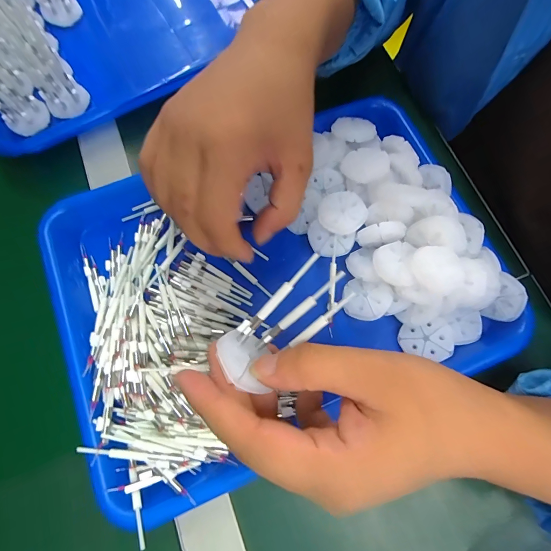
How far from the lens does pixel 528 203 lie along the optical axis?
0.839 ft

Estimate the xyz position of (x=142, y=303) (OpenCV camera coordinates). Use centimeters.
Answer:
(-10.2, 2.1, 24.8)

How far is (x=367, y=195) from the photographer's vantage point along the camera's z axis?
272mm

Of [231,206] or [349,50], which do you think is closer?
[231,206]

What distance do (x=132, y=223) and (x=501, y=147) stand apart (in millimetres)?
319

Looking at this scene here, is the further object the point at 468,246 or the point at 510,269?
the point at 510,269

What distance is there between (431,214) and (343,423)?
0.592 feet

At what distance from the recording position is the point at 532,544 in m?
0.218

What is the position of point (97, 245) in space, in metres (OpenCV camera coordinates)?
(-0.154, -0.026, 0.279)

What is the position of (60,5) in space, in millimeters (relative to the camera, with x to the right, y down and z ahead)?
(-223, -281, 336)

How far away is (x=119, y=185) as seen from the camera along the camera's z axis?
0.895 feet

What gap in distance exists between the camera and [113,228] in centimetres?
28.4

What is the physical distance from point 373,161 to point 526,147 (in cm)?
11.1

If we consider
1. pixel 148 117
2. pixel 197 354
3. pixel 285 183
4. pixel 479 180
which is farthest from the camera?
pixel 148 117

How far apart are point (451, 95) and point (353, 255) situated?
17.8 centimetres

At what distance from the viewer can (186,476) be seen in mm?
217

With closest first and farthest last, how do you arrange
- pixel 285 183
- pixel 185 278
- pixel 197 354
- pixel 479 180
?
pixel 285 183 → pixel 197 354 → pixel 185 278 → pixel 479 180

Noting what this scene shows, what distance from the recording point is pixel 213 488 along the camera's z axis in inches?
8.29

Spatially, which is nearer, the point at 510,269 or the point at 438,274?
the point at 438,274

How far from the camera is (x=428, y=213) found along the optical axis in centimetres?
25.3

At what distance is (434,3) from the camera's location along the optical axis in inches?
10.43

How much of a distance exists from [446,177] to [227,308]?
20.9cm

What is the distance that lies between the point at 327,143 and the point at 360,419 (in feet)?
0.761
